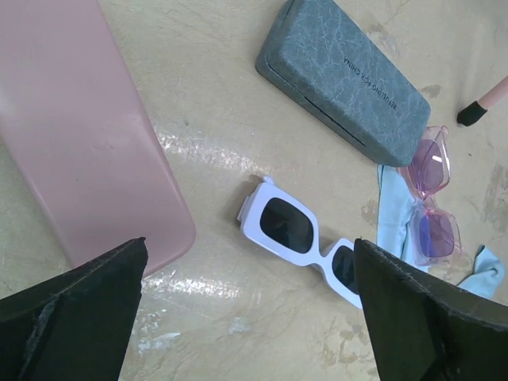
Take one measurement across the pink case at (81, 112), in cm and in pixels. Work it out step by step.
Physical size: about 6.8 cm
Edges: (10, 153), (133, 84)
Size in pixels = sqrt((133 - 10)^2 + (153 - 84)^2) = 141 px
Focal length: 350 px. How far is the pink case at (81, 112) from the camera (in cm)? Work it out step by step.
Distance from the camera = focal length * physical size / size in pixels = 350 * 6.8 / 141 = 16.9 cm
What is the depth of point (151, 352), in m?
0.24
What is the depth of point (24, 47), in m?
0.17
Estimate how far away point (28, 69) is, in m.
0.17
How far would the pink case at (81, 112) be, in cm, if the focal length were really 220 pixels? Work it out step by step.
Distance from the camera = focal length * physical size / size in pixels = 220 * 6.8 / 141 = 10.6 cm
